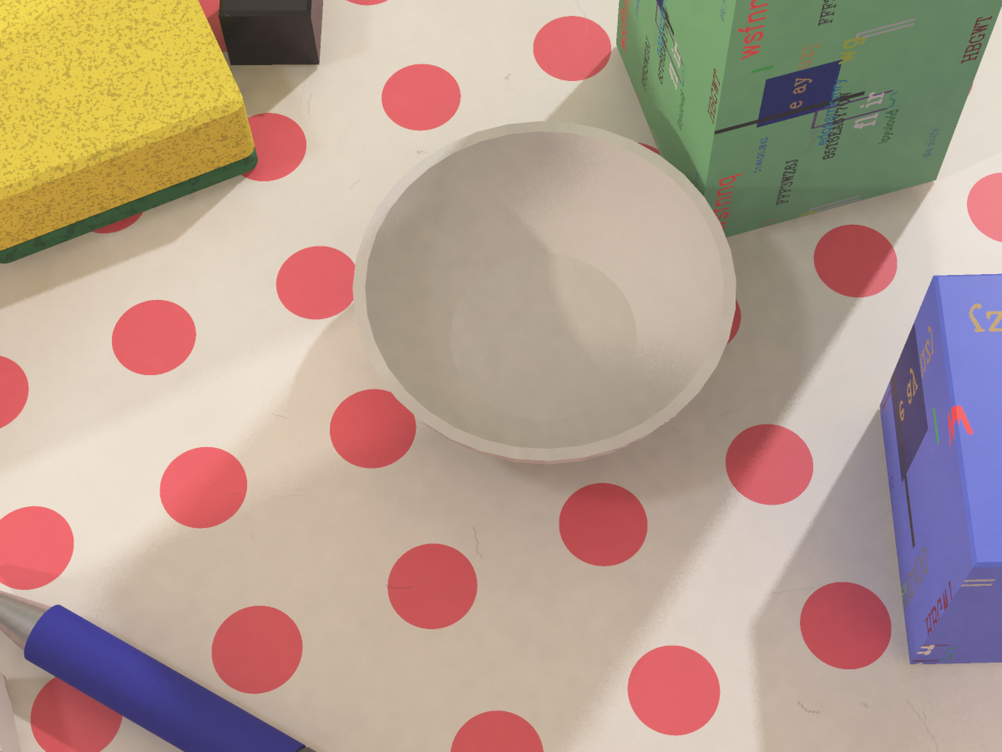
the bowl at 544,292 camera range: 19 inches
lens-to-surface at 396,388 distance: 17 inches
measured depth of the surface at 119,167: 19 inches
